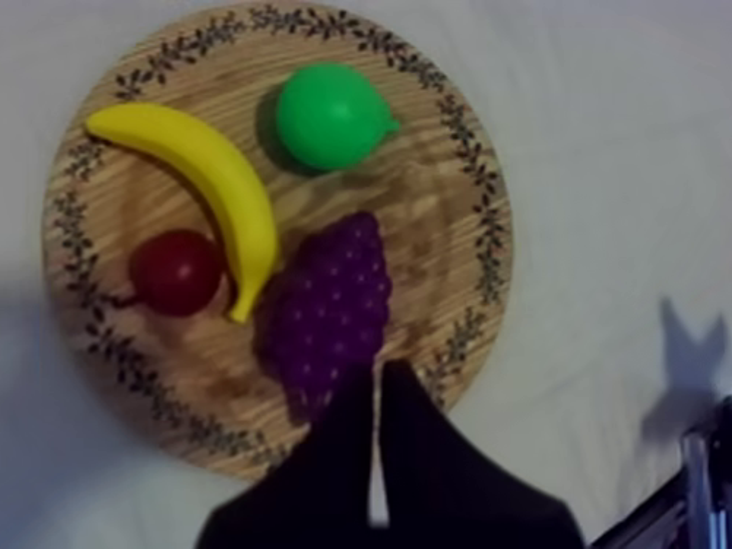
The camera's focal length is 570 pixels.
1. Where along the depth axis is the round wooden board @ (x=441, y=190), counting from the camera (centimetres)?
It's roughly 41.3 cm from the lens.
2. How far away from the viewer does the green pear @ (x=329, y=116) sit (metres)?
Roughly 0.338 m.
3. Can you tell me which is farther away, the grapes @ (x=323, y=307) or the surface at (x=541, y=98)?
The more distant is the surface at (x=541, y=98).
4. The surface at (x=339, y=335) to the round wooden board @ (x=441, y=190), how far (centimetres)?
Just about 14.7 cm.
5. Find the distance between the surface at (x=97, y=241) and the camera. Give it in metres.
Depth: 0.323 m.
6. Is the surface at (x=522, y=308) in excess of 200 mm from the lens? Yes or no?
yes
